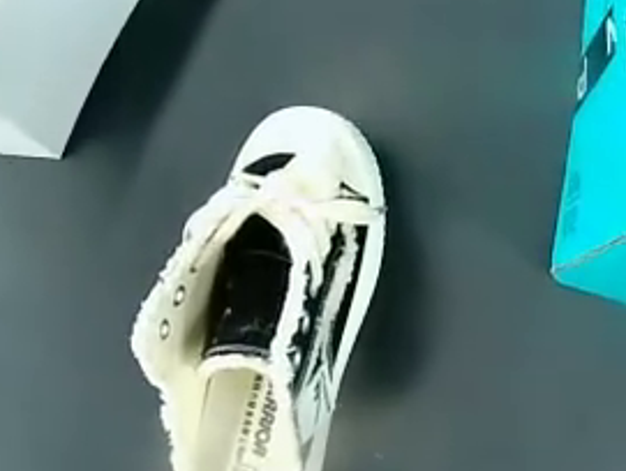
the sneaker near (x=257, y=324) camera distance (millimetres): 231
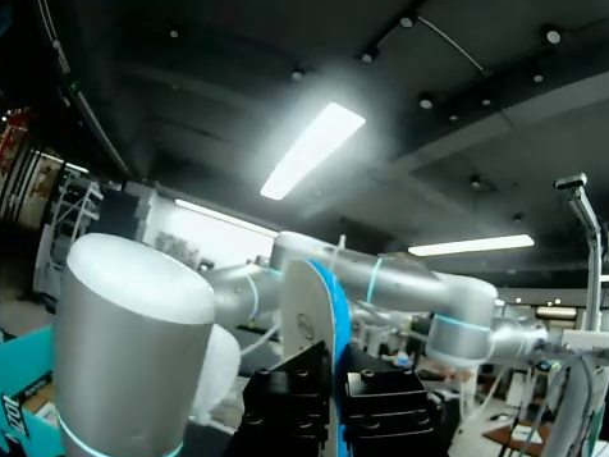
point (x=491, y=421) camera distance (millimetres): 2095
